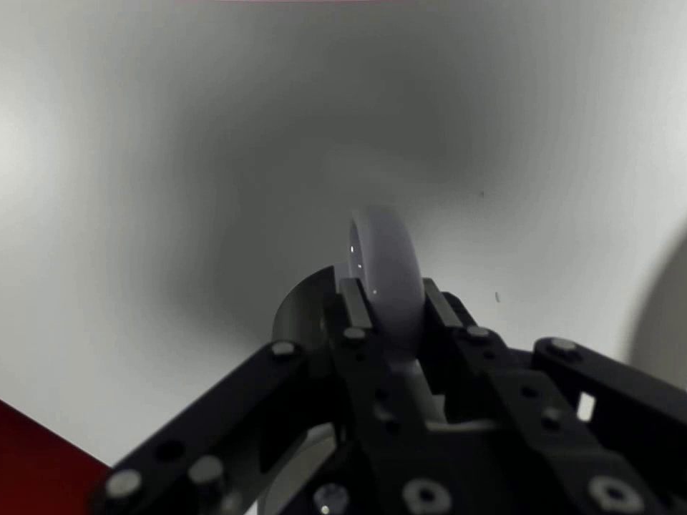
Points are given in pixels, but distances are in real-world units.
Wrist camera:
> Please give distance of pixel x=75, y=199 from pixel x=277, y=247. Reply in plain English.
About 165 millimeters.
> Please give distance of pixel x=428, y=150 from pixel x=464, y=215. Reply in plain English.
About 43 millimeters.
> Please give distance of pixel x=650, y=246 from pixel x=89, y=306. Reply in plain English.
About 382 millimeters.
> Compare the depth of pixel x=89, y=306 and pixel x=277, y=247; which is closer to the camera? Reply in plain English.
Pixel x=277, y=247 sits closer.
